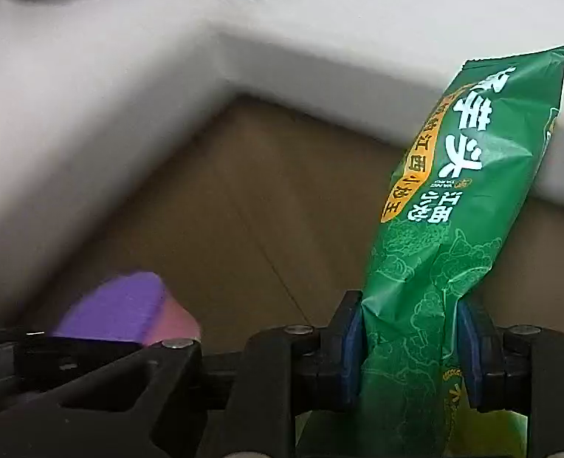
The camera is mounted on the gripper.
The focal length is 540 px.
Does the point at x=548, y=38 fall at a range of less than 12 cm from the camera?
No

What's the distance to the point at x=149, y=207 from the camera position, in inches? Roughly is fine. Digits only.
15

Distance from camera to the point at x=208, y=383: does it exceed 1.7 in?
Yes

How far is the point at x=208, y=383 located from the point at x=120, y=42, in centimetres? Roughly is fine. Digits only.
36

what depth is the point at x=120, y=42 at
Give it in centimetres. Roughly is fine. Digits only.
40

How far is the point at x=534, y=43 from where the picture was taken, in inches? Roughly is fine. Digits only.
10

